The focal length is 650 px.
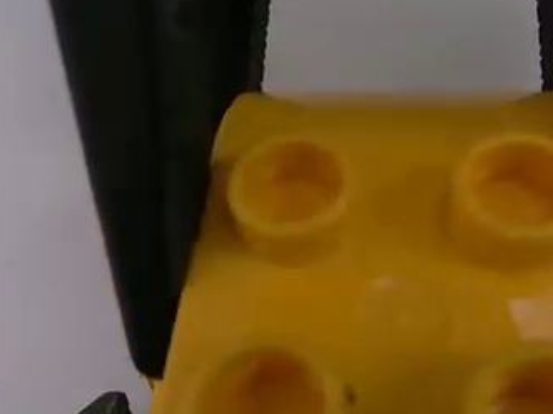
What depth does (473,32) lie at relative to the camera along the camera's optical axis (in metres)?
0.147

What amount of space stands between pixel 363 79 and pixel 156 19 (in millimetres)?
100

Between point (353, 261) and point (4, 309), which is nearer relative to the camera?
point (353, 261)

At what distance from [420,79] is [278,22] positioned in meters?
0.037

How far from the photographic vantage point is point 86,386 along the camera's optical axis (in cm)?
11.0

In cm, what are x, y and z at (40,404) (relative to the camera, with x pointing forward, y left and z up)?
(10.9, 3.8, -3.2)

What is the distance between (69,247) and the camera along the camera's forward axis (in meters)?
0.125

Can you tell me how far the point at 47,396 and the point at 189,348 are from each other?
71mm

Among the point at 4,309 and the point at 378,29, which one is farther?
the point at 378,29

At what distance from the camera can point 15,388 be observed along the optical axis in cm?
11.1

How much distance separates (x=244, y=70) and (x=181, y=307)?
0.115ft

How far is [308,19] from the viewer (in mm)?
153

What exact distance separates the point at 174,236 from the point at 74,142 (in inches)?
3.68

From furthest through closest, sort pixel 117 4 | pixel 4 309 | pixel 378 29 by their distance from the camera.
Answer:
1. pixel 378 29
2. pixel 4 309
3. pixel 117 4

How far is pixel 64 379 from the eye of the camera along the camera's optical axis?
0.365 feet

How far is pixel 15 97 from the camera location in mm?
147

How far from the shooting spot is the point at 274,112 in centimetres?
6.0

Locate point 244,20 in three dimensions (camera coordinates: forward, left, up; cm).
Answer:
(7.8, 0.4, 2.2)

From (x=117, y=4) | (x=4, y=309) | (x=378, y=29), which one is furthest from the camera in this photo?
(x=378, y=29)

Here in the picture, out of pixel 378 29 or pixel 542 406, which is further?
pixel 378 29

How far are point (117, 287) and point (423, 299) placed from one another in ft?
0.082

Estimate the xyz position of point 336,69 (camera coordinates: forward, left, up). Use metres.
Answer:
(0.143, -0.013, 0.031)

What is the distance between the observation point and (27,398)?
11.0 cm
